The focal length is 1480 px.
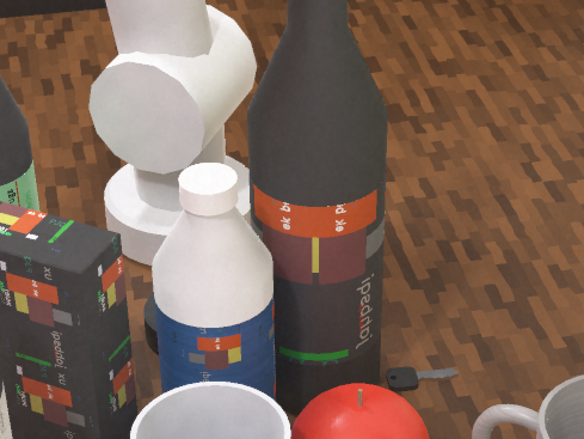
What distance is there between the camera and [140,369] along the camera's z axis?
911 mm

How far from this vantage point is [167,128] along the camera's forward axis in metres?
0.935

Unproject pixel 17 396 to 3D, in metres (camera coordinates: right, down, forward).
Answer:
(-0.150, 0.096, 0.809)

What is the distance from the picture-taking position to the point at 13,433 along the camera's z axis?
82.8 cm

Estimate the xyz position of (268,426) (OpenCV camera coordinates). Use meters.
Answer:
(-0.012, 0.105, 0.752)

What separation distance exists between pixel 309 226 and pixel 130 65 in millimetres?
193

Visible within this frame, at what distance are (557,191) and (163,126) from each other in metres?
0.306

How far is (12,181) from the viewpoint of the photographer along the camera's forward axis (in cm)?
87.5

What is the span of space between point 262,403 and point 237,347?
4.7 centimetres

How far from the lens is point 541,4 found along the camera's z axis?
1.315 metres

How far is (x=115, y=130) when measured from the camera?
0.952 m

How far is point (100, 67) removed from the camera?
1.226 metres

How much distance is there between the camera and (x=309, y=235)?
0.798 m
